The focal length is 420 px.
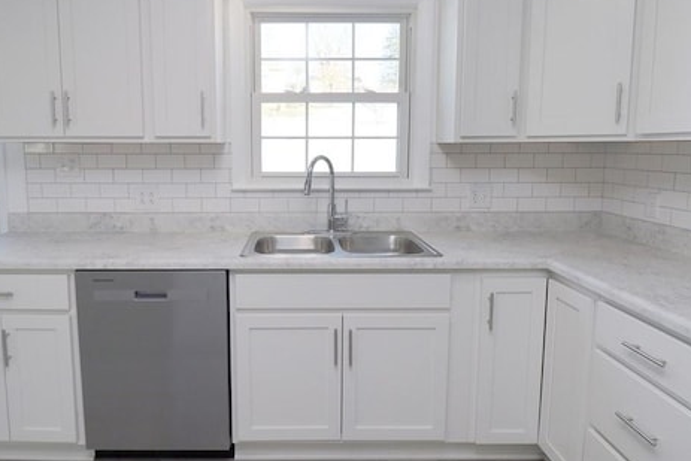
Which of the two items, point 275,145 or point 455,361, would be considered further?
point 275,145

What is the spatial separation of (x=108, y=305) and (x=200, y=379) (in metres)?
0.51

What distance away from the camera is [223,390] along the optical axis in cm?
188

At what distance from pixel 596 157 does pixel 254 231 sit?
78.0 inches

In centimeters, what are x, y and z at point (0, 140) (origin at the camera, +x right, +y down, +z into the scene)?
(-170, -44, 194)

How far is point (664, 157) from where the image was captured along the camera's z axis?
6.95 ft

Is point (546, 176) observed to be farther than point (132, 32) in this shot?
Yes

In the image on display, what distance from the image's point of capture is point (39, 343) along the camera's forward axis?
179cm

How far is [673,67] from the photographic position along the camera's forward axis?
1674 mm

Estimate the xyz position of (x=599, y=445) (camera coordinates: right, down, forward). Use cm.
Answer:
(90, 77, 166)

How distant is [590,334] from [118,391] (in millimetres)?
1925

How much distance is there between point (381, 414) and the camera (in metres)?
1.97

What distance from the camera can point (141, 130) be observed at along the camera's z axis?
1.99m

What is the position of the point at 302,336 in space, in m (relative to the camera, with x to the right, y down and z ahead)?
(-0.20, 0.46, 1.88)

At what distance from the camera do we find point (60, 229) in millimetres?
2293

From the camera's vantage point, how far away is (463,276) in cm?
189

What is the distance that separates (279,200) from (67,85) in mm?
1196

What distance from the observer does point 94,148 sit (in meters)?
2.23

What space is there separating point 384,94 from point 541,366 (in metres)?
1.57

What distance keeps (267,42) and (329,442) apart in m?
2.09

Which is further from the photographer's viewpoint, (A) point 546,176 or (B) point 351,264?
(A) point 546,176
